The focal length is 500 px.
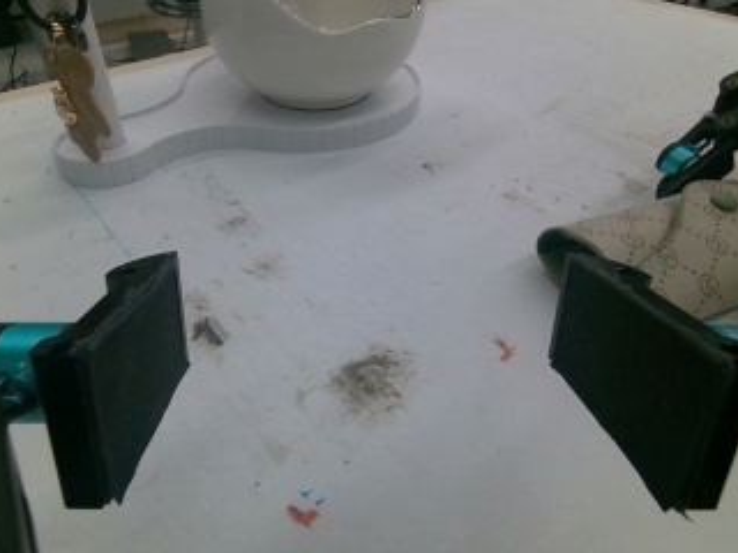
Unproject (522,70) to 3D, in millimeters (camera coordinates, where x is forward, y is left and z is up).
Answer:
(437, -129, 176)

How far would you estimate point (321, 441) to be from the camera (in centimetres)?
16.4

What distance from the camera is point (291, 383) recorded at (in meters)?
0.18

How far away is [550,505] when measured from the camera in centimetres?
15.5

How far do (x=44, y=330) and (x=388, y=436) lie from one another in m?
0.12

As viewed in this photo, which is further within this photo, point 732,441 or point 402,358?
point 402,358

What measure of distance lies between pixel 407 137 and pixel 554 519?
243 mm

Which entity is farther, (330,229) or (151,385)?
(330,229)

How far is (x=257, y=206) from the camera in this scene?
261 millimetres

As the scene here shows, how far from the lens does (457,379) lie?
0.614ft

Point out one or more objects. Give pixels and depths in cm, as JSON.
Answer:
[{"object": "pouch", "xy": [736, 245], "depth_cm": 21.1}]

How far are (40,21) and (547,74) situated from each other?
14.59 inches

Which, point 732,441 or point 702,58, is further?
point 702,58

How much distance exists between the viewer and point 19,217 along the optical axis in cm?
23.9

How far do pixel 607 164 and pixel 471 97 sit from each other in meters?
0.12

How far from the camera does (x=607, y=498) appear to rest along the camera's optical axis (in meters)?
0.16

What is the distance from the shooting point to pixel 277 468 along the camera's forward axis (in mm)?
155

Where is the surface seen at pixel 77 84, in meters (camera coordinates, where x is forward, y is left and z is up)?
(0.227, 0.140, 0.092)
